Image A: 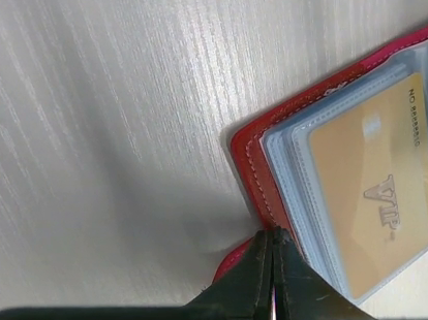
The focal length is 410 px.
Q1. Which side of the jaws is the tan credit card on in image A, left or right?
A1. Right.

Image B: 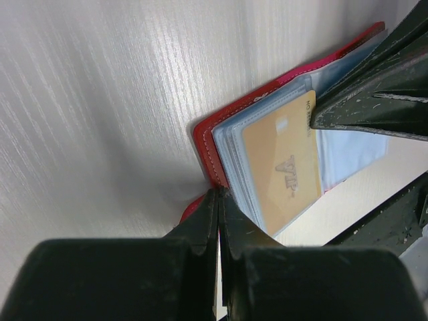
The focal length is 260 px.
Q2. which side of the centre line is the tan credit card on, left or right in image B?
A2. Right.

